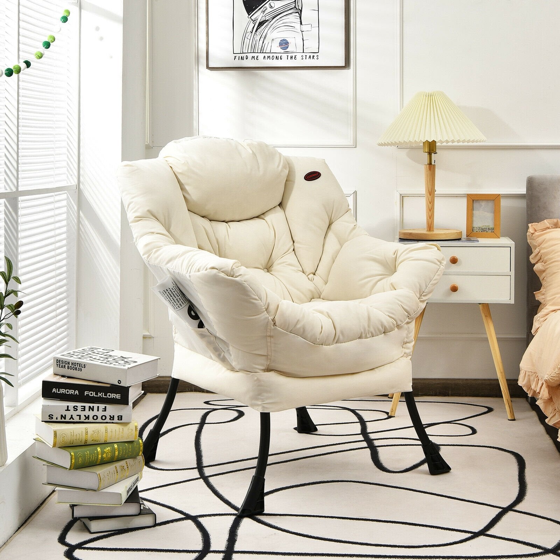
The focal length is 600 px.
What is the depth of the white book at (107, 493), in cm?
147.7
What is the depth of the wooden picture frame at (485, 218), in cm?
258.0
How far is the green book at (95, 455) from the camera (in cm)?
148.4
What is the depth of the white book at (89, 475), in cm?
147.5
